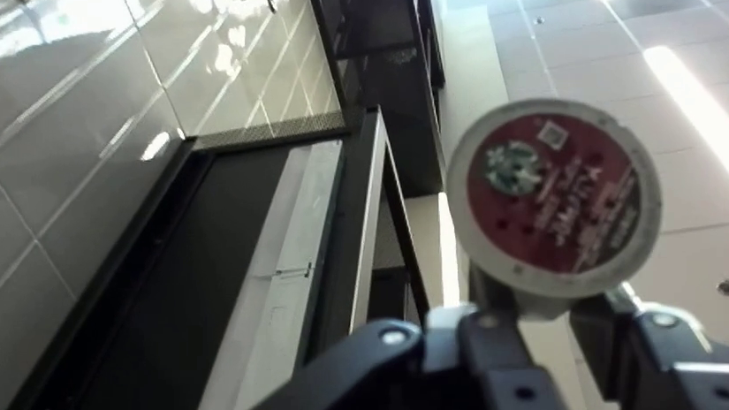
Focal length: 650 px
The white coffee pod at (559,199) lies at roughly 5.2 inches from the camera.
The estimated depth of point (293,348) from the camera is 24.1 inches.
Taking depth into account, the white coffee pod at (559,199) and point (353,215) are 26.4 inches apart.
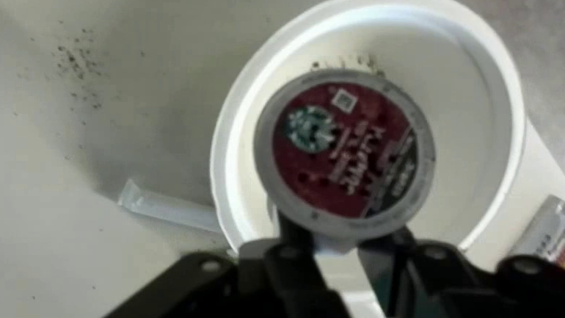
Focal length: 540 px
The pale strip at (173,208) lies at roughly 11.4 inches from the camera.
The estimated depth of point (158,257) from the camera is 11.8 inches.
Taking depth into account, point (158,257) and the pale strip at (173,208) are 1.3 inches apart.
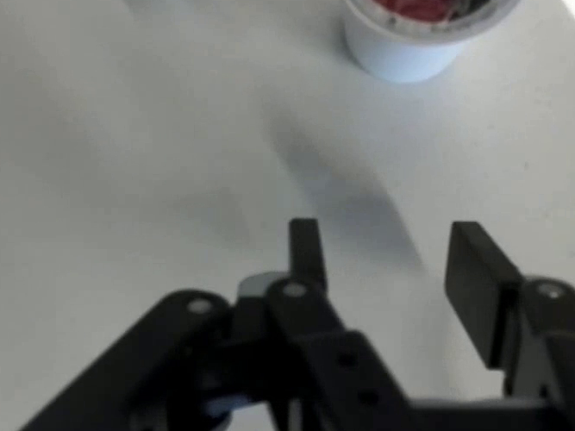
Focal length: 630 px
Point (60,100) lies at roughly 7.9 inches from the camera.
The estimated depth of point (389,302) from the camera is 7.3 inches.
Taking depth into account, point (266,183) and point (344,373) are 4.1 inches apart.
